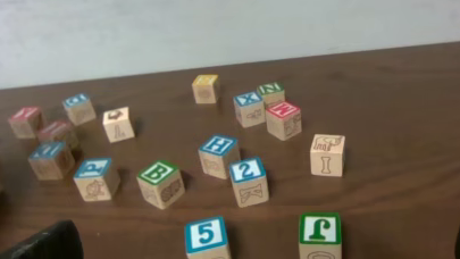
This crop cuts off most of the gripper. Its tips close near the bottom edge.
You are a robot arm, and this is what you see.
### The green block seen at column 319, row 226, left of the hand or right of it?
right

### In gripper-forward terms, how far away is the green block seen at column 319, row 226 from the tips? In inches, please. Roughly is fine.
6

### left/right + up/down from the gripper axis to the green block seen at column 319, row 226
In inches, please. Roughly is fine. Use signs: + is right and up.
2, -5

